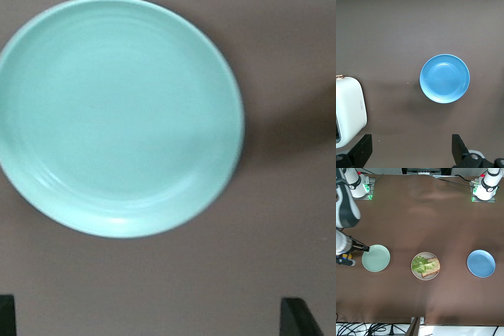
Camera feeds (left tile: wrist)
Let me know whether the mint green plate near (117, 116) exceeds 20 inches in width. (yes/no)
no
